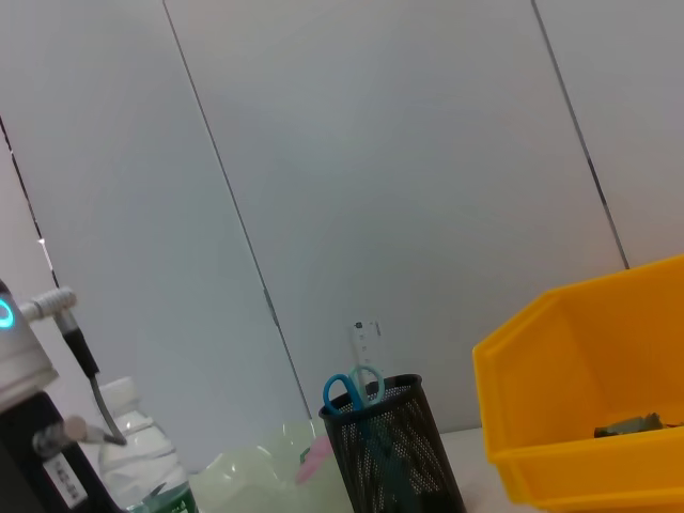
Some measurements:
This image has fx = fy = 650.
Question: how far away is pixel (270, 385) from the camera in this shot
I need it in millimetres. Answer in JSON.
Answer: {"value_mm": 816}

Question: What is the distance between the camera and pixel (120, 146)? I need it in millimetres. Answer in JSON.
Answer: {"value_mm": 883}

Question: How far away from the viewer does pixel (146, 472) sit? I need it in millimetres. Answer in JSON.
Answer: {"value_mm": 481}

